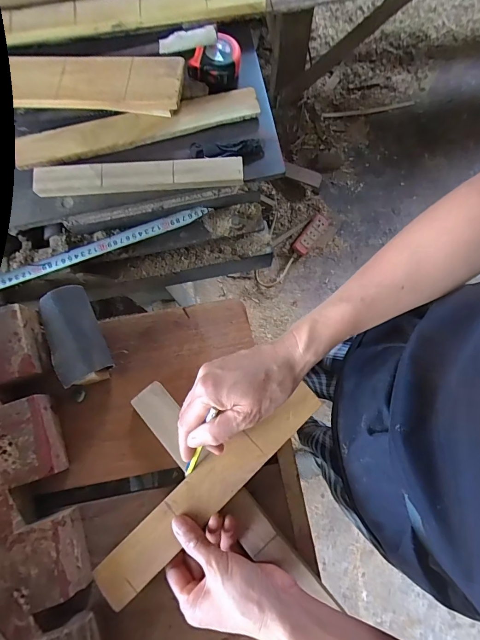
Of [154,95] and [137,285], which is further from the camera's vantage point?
[137,285]

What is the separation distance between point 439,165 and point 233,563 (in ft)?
4.990

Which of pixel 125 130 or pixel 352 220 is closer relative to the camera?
pixel 125 130

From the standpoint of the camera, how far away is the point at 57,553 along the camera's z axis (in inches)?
13.59

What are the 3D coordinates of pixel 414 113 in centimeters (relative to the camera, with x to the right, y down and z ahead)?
(68.3, -80.8, 143.2)

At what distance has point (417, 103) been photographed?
144.5 centimetres

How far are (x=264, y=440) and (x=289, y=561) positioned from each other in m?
0.117

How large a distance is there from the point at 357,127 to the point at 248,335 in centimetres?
133.9

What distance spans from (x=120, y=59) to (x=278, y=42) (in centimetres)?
86.8

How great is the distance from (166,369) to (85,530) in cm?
18.6

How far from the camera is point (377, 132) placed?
56.28 inches

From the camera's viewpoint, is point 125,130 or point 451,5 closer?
point 125,130

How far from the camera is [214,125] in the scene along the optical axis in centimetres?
53.8

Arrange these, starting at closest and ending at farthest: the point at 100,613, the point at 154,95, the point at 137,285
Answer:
the point at 100,613 → the point at 154,95 → the point at 137,285

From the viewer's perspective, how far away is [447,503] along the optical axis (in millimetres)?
217

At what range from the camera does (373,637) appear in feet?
0.923

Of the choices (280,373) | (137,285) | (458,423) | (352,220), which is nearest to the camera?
(458,423)

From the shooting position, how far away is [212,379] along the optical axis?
307mm

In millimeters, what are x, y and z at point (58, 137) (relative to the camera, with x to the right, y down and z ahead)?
(-263, -264, 531)

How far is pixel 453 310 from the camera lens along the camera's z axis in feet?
0.943

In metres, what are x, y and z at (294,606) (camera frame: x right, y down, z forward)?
(0.044, 0.231, 0.295)

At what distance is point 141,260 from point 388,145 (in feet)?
4.072

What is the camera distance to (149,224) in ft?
1.809
